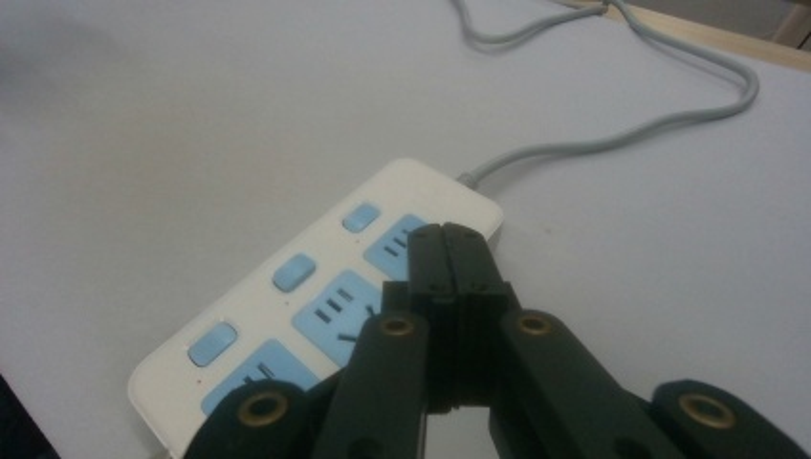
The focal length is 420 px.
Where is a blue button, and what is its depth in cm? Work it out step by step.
Position in the image: (297, 270)
Endpoints: (276, 286), (310, 259)
Size in the image = √((310 − 276)² + (286 − 259)²) = 43 px
True size ≈ 1.9 cm
Distance = focal length × true size / size in the image = 420 × 1.9 / 43 = 18.6 cm
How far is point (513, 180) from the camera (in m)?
0.26
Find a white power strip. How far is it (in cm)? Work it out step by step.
Position in the image: (278, 329)
Endpoints: (155, 433), (462, 186)
Size in the image = √((462 − 155)² + (433 − 186)²) = 394 px
True size ≈ 16.5 cm
Distance = focal length × true size / size in the image = 420 × 16.5 / 394 = 17.6 cm
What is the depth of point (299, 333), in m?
0.16
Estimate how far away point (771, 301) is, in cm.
21.0
